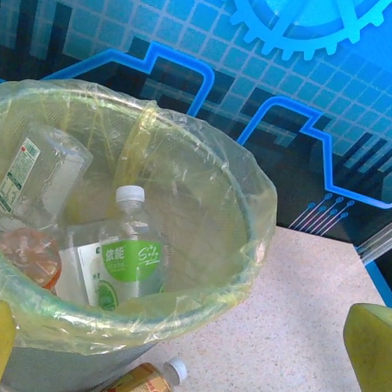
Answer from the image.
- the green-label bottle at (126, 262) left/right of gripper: Left
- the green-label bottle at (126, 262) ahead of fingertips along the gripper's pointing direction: 19.6 centimetres
